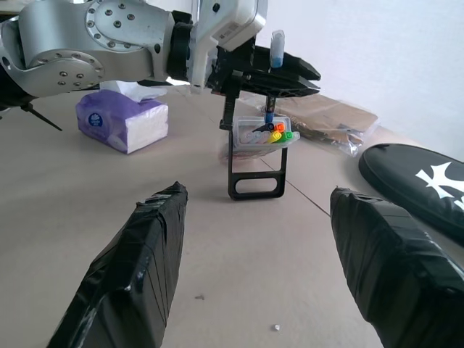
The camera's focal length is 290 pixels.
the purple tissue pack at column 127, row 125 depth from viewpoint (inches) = 15.7
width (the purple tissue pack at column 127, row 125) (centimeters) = 8.1
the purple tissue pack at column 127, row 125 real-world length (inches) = 5.5
